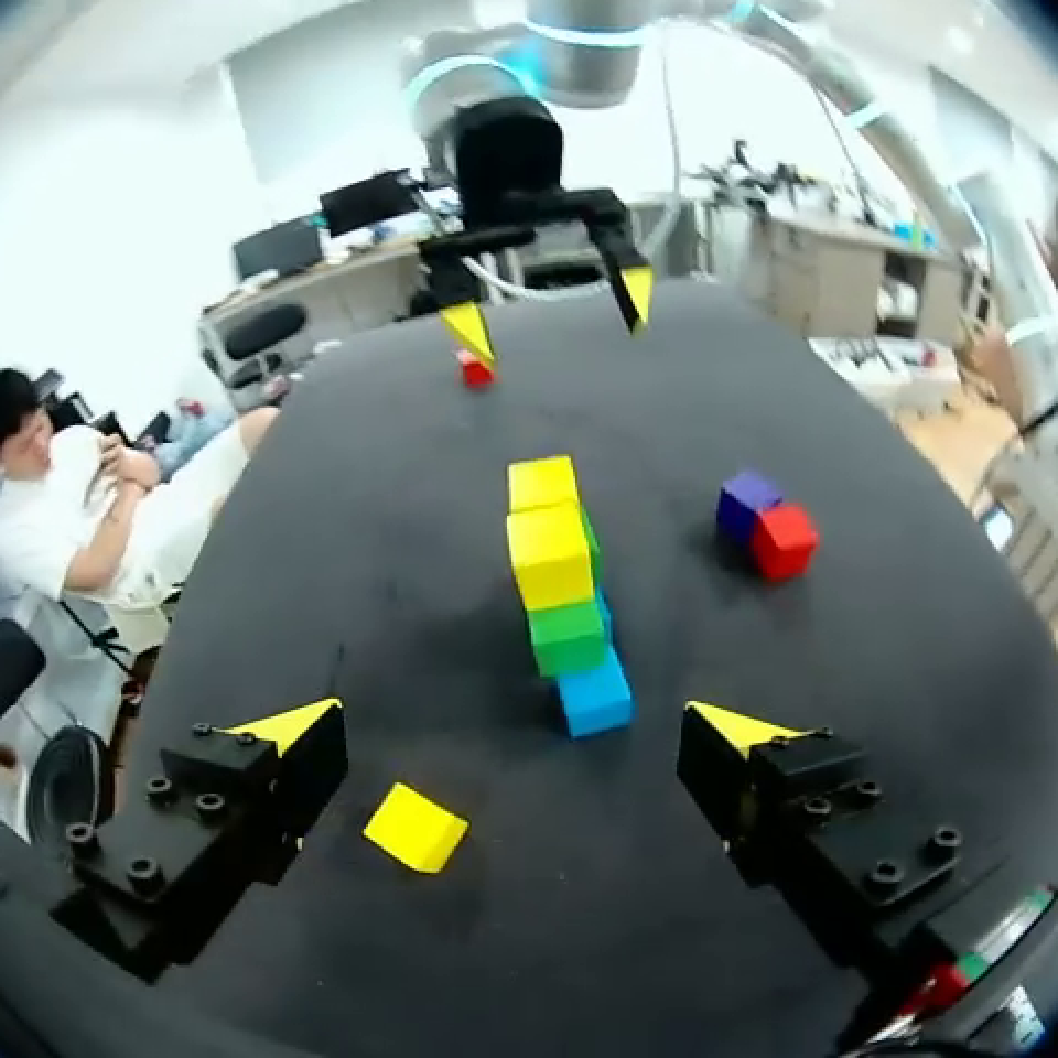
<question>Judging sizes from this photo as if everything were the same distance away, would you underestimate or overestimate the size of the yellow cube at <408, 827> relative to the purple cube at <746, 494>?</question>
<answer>Overestimate</answer>
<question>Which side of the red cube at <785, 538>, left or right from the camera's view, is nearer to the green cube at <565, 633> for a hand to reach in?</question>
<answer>Left</answer>
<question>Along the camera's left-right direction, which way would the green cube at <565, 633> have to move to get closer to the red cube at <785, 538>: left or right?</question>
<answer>Right</answer>
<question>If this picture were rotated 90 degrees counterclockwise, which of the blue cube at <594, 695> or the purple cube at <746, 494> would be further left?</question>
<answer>The purple cube</answer>
